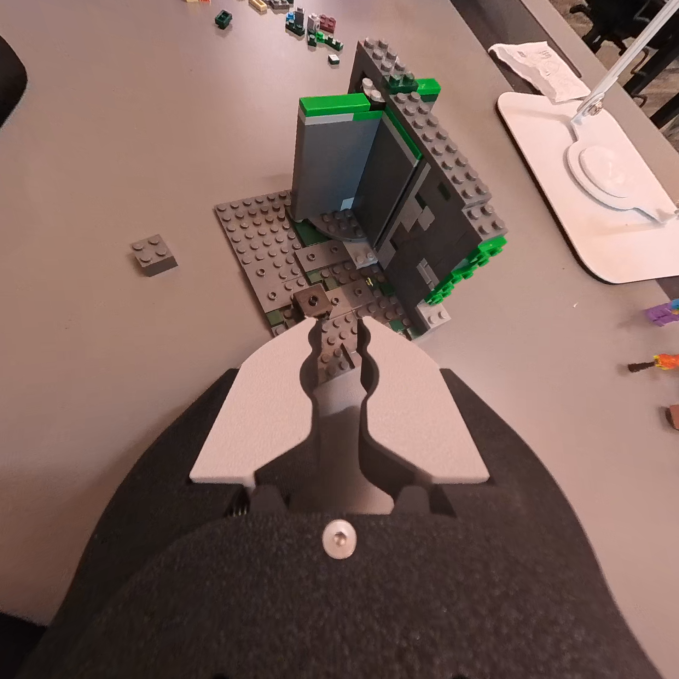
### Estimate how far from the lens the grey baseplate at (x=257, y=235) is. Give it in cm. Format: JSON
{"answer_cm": 17.6}

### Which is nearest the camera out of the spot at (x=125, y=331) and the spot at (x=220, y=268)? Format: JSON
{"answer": "spot at (x=125, y=331)"}

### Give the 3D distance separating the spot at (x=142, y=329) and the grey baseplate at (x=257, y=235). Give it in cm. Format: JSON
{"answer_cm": 8.3}

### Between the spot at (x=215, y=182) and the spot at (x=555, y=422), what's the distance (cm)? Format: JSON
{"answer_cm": 26.8}

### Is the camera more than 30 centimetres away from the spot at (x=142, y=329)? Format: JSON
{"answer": false}

